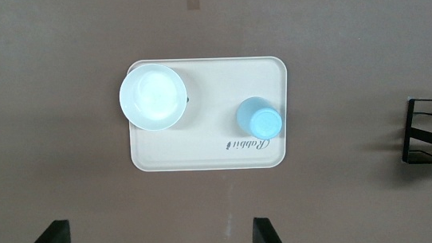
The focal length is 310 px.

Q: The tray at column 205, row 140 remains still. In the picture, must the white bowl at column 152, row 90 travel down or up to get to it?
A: down
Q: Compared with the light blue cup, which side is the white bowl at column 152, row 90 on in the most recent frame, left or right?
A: left
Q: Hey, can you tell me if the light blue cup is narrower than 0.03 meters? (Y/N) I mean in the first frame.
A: N
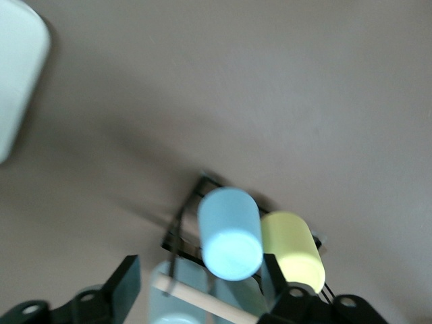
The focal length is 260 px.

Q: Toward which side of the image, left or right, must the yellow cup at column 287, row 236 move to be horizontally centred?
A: left
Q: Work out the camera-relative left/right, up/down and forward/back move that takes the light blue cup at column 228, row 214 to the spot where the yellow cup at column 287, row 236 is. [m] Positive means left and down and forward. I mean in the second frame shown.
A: -0.066, 0.029, 0.021
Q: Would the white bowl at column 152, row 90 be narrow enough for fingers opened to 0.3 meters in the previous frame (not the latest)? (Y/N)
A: Y
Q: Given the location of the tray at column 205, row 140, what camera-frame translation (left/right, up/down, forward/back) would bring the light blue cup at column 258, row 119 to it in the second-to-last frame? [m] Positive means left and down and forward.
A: 0.082, 0.045, 0.092
